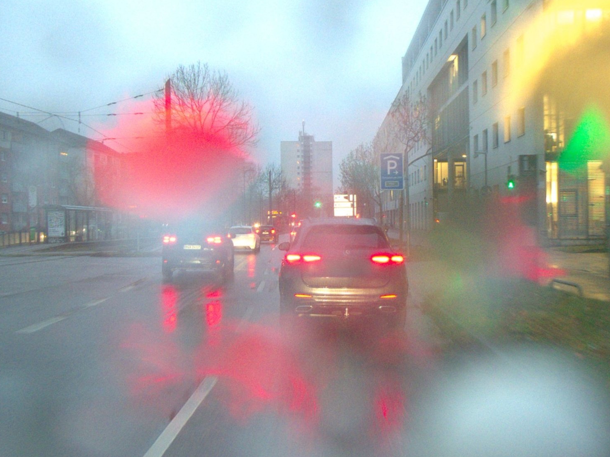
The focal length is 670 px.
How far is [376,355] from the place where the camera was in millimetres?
8651

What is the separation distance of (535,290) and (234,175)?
4780 cm

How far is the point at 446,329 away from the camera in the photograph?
867 cm

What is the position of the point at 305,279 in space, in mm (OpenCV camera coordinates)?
(7, 631, 8766)

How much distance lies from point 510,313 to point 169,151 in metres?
27.3

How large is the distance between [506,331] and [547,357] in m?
1.47

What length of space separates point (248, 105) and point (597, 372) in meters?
42.2

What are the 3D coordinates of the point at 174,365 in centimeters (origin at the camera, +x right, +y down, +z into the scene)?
(-143, 144, 746)

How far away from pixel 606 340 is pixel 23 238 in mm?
43718

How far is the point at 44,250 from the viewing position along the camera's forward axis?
40915 millimetres

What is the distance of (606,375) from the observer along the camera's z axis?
559 centimetres

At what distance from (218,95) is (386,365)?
3667cm

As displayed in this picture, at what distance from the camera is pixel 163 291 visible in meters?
18.9

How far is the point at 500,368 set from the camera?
717cm

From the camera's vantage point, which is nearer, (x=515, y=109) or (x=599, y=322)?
(x=599, y=322)

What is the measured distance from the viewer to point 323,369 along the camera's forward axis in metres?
8.65

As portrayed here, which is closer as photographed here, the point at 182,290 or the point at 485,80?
the point at 182,290

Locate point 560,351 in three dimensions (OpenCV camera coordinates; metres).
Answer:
(2.65, 1.22, 6.82)

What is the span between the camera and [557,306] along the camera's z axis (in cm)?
977

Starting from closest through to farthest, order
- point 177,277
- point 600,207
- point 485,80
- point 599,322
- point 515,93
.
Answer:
point 599,322, point 177,277, point 600,207, point 515,93, point 485,80

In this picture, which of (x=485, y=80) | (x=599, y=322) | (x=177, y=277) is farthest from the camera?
(x=485, y=80)

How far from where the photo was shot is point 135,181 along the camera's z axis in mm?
70614

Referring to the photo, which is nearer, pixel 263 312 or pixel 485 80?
pixel 263 312
